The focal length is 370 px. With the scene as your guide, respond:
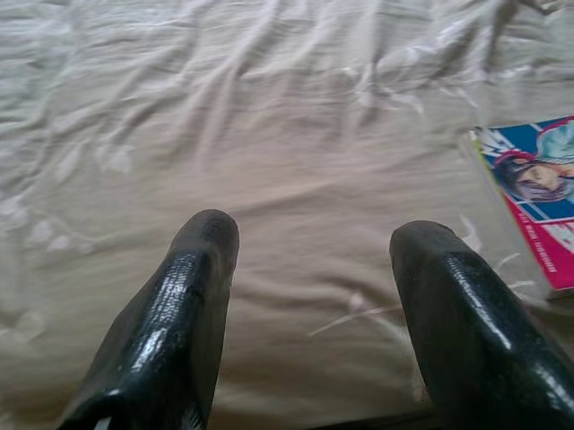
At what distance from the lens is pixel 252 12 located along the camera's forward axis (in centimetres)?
43.4

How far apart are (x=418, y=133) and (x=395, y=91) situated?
0.180 feet

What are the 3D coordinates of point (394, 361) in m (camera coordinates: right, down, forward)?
(0.071, 0.100, 0.244)

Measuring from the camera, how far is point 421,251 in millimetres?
82

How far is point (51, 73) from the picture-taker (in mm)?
382

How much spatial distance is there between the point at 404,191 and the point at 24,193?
31.6 cm

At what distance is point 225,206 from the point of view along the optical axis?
0.291m

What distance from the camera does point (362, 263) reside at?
0.264 metres

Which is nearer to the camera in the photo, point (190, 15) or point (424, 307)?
point (424, 307)

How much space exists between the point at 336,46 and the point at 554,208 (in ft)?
0.864

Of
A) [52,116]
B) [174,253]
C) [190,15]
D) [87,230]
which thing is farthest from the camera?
[190,15]

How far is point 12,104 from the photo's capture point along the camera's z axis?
0.357 metres

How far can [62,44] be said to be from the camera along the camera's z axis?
0.408 meters

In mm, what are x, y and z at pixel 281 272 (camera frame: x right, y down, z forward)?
(-6, 43, 262)

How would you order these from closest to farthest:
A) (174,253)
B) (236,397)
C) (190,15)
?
(174,253) → (236,397) → (190,15)

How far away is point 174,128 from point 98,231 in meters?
0.116

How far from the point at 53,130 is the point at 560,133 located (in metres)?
0.461

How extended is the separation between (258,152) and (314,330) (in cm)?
15.8

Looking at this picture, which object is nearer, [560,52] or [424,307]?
[424,307]

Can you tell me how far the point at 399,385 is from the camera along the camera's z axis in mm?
245

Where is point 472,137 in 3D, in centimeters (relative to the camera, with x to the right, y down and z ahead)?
(16.3, -6.8, 32.0)

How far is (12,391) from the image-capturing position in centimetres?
23.3

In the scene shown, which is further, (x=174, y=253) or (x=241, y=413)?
(x=241, y=413)
